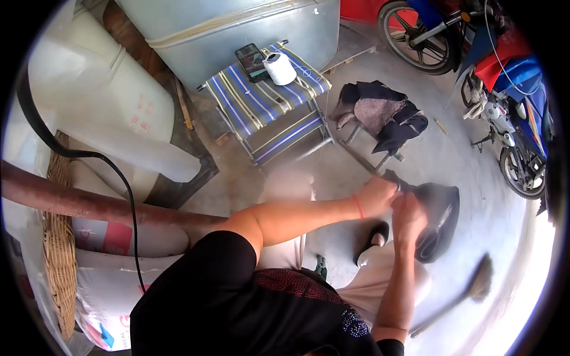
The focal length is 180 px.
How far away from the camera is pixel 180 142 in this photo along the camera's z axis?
0.898 m

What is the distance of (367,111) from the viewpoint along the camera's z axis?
54.4 cm

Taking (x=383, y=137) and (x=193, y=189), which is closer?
(x=383, y=137)

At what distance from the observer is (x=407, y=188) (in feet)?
0.957

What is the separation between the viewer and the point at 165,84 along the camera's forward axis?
1.022 meters

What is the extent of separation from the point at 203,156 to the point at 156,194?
36.2 centimetres

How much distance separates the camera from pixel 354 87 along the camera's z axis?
0.557 meters

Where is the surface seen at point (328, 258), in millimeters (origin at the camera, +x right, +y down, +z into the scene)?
(203, 335, 724)

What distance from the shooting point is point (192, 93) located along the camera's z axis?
3.139 feet

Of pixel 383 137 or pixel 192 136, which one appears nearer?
pixel 383 137

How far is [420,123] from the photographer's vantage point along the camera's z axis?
0.493m

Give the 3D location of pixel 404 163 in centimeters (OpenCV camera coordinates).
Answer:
(58.8, -8.6, 73.1)

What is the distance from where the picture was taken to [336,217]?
0.308 metres

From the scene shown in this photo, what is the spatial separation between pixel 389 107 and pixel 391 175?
1.084ft

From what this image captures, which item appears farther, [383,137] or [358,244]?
[358,244]

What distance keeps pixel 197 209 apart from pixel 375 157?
882mm

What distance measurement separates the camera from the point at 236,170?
33.89 inches

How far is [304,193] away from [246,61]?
49.1cm

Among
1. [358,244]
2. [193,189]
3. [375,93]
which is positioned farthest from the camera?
[193,189]

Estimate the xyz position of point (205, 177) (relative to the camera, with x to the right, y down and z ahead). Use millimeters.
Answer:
(-393, -20, 885)

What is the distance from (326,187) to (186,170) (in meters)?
0.613

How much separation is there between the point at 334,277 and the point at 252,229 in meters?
0.613

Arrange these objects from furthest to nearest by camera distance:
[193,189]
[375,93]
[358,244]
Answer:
[193,189] → [358,244] → [375,93]
